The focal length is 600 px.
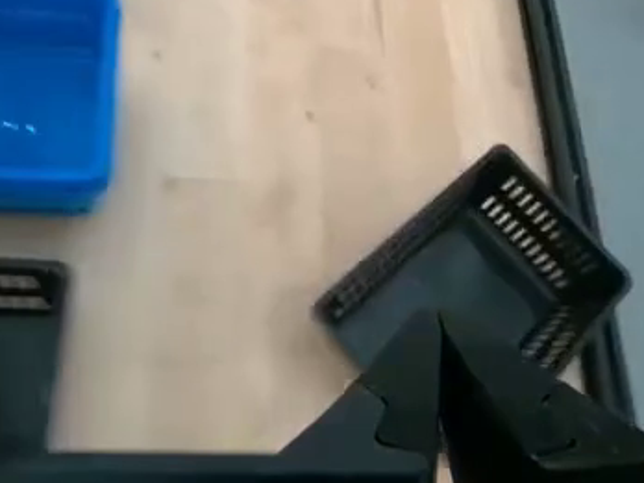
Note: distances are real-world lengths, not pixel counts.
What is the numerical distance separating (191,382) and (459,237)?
0.176 m

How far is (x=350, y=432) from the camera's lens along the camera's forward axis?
62 mm

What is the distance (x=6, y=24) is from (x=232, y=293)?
0.183 m

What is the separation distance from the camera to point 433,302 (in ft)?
1.137

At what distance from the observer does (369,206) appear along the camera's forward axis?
36.3 centimetres

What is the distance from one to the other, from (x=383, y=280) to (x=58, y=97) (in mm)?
210

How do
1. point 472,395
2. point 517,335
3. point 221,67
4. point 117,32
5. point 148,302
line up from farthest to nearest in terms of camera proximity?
point 221,67, point 517,335, point 148,302, point 117,32, point 472,395

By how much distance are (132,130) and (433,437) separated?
328 mm

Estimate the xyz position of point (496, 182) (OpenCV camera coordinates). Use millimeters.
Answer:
(104, -35, 348)

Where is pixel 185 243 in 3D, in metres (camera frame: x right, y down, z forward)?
(-0.074, 0.001, 0.337)

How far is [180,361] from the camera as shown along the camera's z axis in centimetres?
31.5

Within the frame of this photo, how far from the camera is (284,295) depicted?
33.7cm

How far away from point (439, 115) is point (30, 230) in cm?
25.3

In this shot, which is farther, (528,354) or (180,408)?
(528,354)

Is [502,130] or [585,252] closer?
[585,252]

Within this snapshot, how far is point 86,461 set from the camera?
0.036 meters

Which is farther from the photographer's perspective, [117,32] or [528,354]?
[528,354]

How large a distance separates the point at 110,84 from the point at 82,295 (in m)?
0.109

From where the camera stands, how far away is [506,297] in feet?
1.170

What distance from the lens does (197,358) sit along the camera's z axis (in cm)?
31.7

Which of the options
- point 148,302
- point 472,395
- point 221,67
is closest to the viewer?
point 472,395

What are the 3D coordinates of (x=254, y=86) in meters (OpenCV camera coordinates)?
(-0.042, -0.098, 0.377)

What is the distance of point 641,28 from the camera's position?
151.9 centimetres
